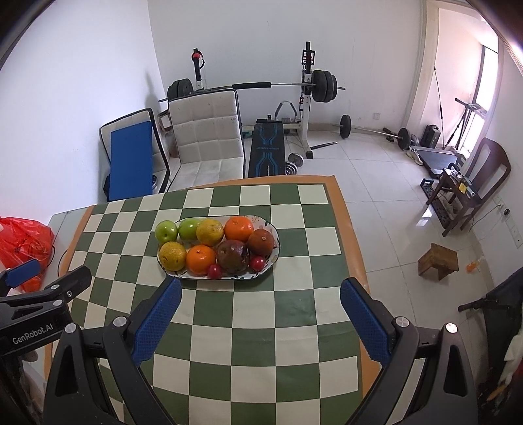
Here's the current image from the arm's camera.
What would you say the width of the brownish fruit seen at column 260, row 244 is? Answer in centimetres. 5.0 cm
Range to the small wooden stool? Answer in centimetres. 95.3 cm
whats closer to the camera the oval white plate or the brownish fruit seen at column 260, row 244 the brownish fruit
